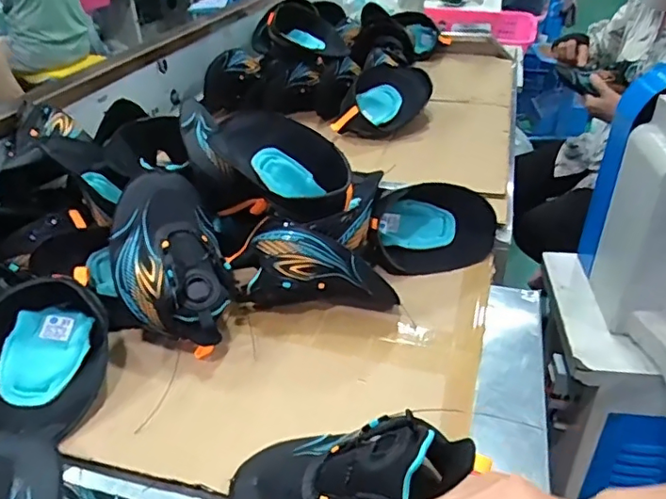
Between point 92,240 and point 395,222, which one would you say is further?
point 395,222

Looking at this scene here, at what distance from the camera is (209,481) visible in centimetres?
47.6

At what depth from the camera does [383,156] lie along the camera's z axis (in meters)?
1.08

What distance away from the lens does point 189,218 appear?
2.061ft

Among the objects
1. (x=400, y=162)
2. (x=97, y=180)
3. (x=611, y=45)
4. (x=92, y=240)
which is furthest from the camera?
(x=611, y=45)

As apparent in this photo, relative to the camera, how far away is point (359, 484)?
39.6cm

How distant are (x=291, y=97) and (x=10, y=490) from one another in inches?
37.66

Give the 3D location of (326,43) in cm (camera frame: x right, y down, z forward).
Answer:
(-1.3, -43.2, 115.3)

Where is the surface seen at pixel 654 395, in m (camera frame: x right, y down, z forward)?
(0.449, 0.205, 0.748)

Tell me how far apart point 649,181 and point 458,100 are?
0.63 metres

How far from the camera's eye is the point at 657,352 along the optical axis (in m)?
0.73

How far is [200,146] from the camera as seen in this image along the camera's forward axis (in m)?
0.71

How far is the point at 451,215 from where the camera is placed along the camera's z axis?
2.463ft

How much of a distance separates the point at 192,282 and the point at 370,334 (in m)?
0.21

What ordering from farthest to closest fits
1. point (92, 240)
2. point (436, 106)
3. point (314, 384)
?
point (436, 106) > point (92, 240) > point (314, 384)

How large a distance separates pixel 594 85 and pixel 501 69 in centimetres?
29.7

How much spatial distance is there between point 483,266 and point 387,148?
15.86 inches

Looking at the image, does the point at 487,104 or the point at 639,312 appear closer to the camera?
the point at 639,312

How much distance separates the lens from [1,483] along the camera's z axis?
0.37 metres

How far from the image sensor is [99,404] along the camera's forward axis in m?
0.55

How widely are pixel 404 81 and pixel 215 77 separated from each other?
1.295 ft

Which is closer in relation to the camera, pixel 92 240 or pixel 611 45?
pixel 92 240

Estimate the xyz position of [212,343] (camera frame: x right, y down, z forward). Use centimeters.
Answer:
(-12.6, 9.8, 57.9)
